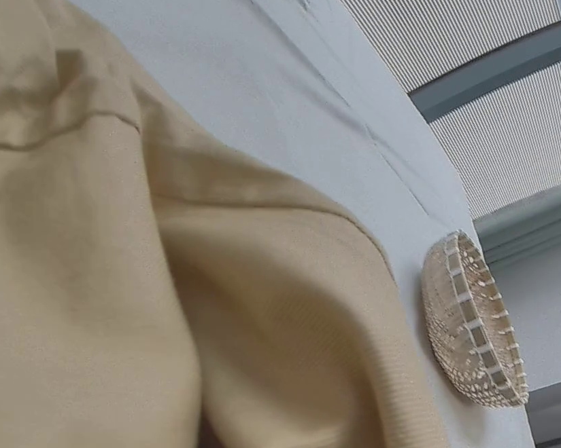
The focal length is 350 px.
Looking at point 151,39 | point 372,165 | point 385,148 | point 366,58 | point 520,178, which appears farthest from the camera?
point 520,178

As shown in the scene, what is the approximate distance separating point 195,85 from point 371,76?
61.6 centimetres

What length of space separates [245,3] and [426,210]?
47.5cm

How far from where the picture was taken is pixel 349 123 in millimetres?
511

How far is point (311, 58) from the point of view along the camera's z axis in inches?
19.77

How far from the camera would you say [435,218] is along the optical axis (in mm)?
693

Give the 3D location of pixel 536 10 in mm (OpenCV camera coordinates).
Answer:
(834, -848, 992)

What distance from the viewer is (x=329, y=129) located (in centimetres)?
44.5

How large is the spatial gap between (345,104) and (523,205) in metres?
1.377

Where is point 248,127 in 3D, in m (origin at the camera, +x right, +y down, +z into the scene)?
(-0.029, -0.082, 0.314)

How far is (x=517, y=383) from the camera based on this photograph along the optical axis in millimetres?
417

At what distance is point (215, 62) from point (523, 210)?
5.324 feet

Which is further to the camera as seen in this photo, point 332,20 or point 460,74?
point 460,74

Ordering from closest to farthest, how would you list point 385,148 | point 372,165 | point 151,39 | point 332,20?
point 151,39
point 372,165
point 385,148
point 332,20

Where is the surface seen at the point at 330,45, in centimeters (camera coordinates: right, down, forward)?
(7.1, -32.3, 62.0)

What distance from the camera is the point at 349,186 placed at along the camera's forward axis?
1.368 ft

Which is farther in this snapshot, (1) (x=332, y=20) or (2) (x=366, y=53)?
(2) (x=366, y=53)

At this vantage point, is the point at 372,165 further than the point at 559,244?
No

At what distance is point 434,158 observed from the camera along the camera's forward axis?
40.23 inches

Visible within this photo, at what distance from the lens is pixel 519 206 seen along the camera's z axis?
1.441 m

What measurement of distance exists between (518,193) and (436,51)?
32.21 inches

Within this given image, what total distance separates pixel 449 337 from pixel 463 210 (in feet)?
2.938

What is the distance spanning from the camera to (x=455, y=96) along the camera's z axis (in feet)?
3.890
